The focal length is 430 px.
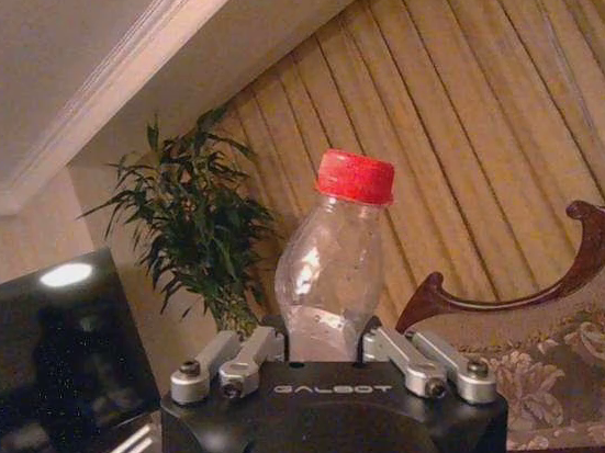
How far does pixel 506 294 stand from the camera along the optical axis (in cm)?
207.8

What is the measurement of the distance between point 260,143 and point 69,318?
150.0 cm

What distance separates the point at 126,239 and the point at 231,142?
109.5 cm

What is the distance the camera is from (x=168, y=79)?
87.02 inches

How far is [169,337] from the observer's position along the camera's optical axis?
2.795 meters

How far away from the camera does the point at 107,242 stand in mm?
2702

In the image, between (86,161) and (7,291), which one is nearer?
(7,291)

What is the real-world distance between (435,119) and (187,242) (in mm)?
1382

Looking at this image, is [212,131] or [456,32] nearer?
[456,32]

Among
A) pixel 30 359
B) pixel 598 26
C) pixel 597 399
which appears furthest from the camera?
pixel 30 359

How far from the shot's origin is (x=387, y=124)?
2.283 metres

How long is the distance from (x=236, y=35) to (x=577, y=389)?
1.999m

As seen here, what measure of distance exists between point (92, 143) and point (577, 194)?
2536mm

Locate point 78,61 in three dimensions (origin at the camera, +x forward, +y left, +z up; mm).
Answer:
(2138, 1133, 834)

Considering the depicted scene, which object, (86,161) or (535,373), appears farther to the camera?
(86,161)

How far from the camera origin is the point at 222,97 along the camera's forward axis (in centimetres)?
271.4

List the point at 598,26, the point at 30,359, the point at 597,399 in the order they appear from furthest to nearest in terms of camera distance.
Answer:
the point at 30,359
the point at 598,26
the point at 597,399

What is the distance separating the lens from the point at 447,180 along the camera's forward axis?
2153 millimetres

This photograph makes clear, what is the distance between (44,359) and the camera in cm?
211.6

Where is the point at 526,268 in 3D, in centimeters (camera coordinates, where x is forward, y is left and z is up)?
(202.1, -105.3, -19.7)

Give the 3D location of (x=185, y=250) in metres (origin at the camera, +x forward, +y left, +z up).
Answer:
(2.103, 0.577, -0.119)

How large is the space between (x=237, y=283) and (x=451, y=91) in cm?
142.1

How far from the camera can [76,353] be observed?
2.187 meters
